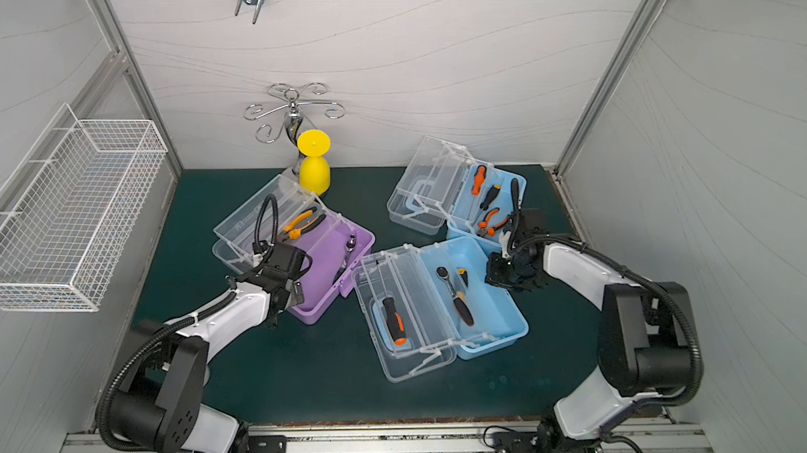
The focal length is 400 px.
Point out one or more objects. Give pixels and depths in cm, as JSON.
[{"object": "small blue toolbox clear lid", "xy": [427, 196], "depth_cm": 103.8}, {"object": "white wire basket", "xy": [71, 205], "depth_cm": 73.2}, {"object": "orange handled screwdriver", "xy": [481, 173], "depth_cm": 110.6}, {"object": "black handled screwdriver", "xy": [492, 194], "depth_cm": 116.0}, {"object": "silver hook stand", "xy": [288, 116], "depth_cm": 96.5}]
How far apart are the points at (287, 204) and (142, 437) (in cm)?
64.4
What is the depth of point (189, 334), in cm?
47.4
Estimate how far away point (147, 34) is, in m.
0.928
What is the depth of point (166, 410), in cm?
43.0
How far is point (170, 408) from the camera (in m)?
0.429
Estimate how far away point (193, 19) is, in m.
0.909
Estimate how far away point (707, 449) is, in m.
0.777
